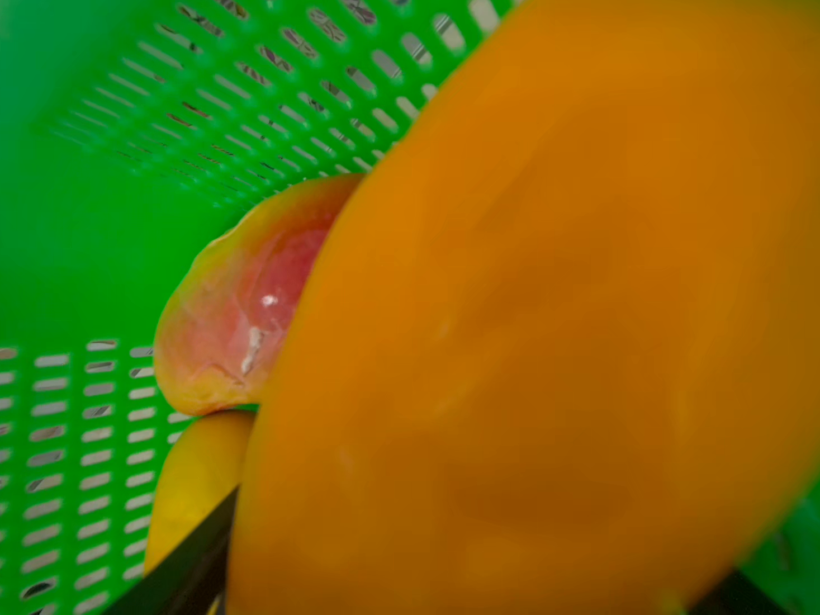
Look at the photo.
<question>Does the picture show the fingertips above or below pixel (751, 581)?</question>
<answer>In the picture, the fingertips are above pixel (751, 581).</answer>
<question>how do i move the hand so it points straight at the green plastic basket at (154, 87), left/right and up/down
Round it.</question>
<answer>Move 9 cm to the left and 8 cm up.</answer>
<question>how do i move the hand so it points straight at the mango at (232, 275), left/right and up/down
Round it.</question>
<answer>Move 7 cm to the left and 3 cm up.</answer>
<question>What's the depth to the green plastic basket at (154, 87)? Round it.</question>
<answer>Maybe 11 cm.</answer>
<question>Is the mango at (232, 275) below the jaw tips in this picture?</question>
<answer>No.</answer>
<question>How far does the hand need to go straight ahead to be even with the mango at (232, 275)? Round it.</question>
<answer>Around 5 cm to go.</answer>
